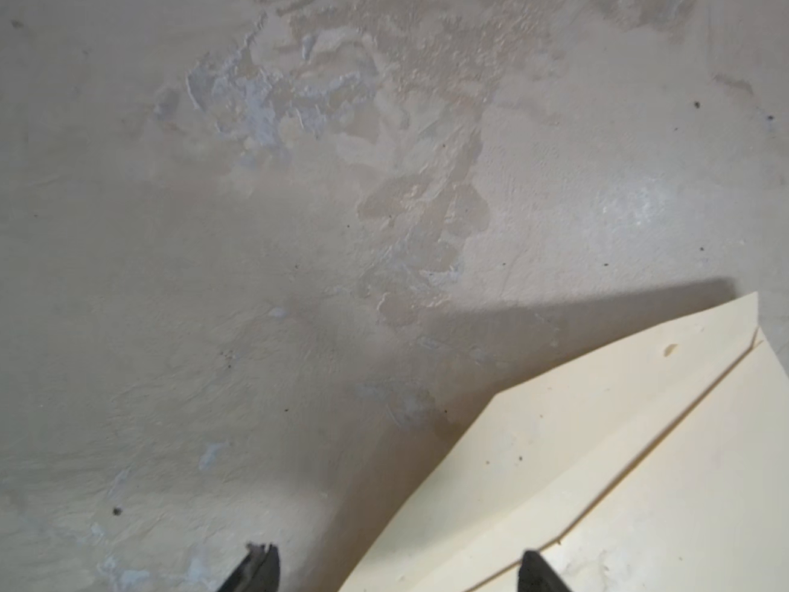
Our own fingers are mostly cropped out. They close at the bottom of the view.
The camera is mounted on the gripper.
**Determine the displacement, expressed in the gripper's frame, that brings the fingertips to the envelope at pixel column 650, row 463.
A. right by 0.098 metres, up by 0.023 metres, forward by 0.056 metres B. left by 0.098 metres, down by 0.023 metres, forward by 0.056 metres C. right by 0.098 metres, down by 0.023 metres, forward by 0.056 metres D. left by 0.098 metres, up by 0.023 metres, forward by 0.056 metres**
C

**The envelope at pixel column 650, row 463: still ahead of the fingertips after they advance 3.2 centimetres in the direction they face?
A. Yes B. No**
A

